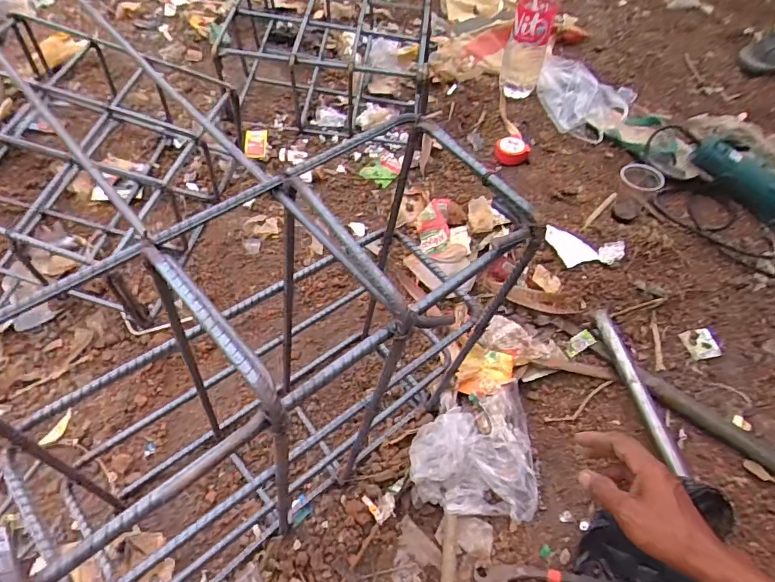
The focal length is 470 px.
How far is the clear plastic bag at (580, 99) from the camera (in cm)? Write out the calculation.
Endpoints: (540, 71), (626, 118)
Real size ≈ 21.7 cm
Size in the image = √((626 − 540)² + (118 − 71)²) = 98 px
Distance = focal length × real size ÷ size in the image = 470 × 21.7 ÷ 98 = 104.1 cm
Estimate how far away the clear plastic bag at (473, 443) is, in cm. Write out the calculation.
Endpoints: (514, 381), (514, 522)
Real size ≈ 17.9 cm
Size in the image = 522 − 381 = 141 px
Distance = focal length × real size ÷ size in the image = 470 × 17.9 ÷ 141 = 59.7 cm
